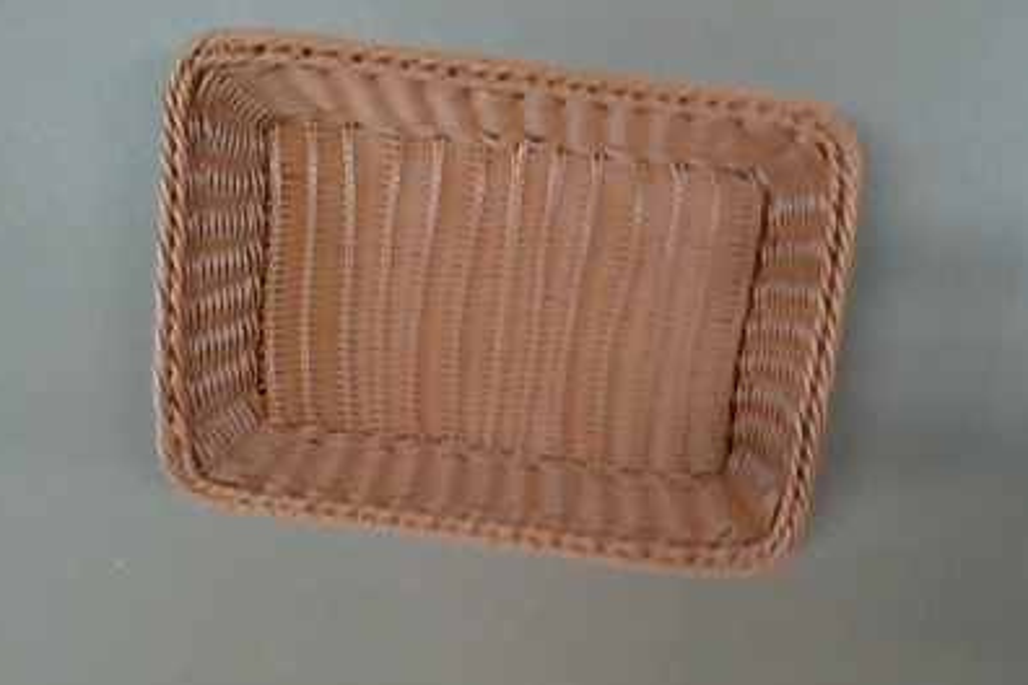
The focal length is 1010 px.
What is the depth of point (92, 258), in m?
0.571
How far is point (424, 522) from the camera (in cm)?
53.6
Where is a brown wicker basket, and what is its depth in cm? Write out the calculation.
Pixel: (510, 302)
Endpoints: (158, 257), (838, 346)
Size in pixels = sqrt((838 - 158)^2 + (346 - 257)^2) = 686 px
Real size: about 34.7 cm
Depth = focal length * real size / size in pixels = 1010 * 34.7 / 686 = 51.1 cm
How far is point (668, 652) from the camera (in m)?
0.607
